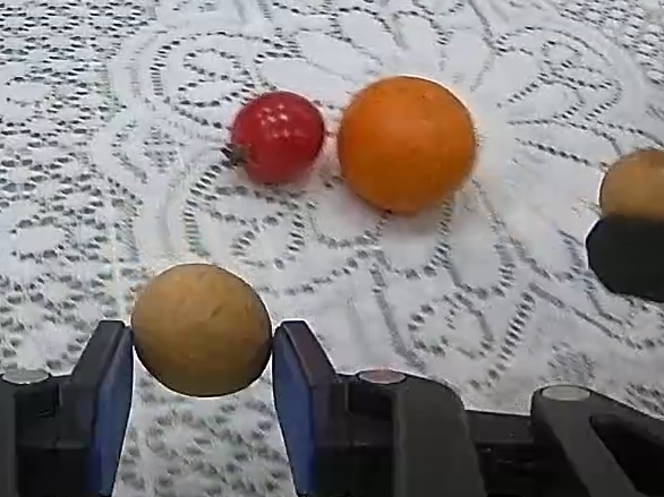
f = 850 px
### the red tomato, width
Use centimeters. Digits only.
3.2

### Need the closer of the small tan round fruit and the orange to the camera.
small tan round fruit

